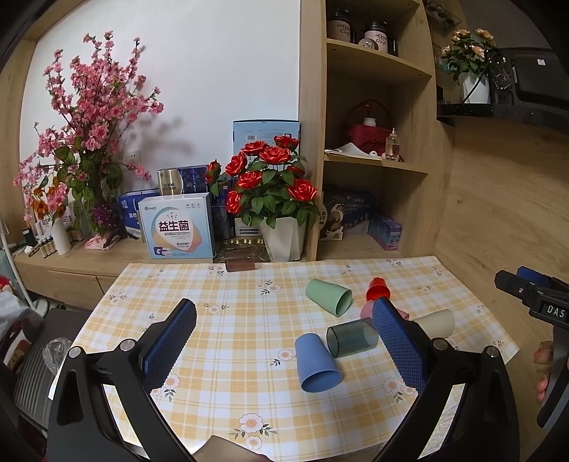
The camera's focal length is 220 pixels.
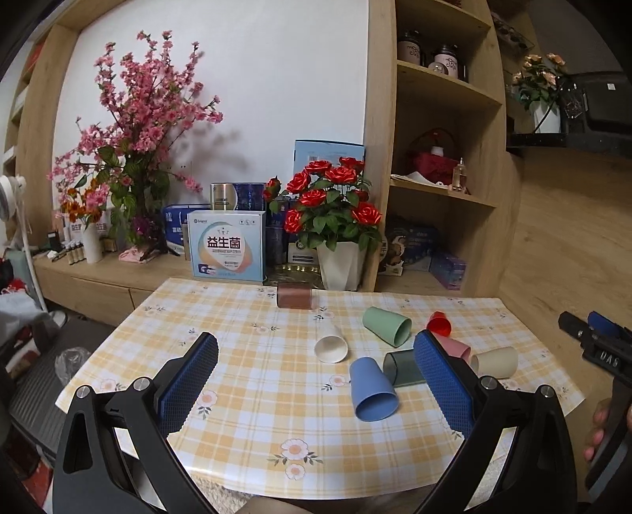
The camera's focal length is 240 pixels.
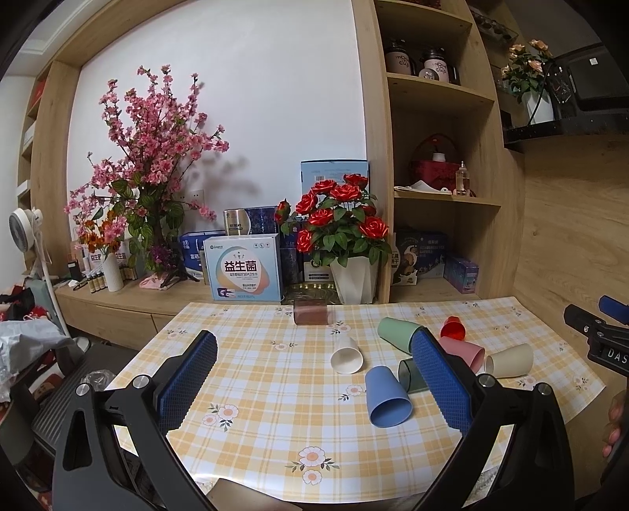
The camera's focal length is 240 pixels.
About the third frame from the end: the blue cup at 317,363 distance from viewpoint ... 31 centimeters
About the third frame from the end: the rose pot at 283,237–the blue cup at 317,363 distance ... 44 centimeters
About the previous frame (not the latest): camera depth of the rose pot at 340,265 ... 73 centimeters
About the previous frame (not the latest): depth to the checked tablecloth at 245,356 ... 45 centimeters
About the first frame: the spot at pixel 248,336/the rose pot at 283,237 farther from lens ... the rose pot at 283,237
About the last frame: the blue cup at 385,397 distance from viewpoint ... 31 centimeters
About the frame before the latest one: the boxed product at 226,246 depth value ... 78 centimeters
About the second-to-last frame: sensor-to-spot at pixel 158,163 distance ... 82 centimeters
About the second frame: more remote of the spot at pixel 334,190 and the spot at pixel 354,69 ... the spot at pixel 354,69
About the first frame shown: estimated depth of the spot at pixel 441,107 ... 51 centimeters
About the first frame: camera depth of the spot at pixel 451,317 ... 36 centimeters
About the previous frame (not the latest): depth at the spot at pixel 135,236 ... 91 centimeters
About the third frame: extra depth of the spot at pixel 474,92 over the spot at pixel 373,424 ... 20 centimeters
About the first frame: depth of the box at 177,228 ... 72 centimeters
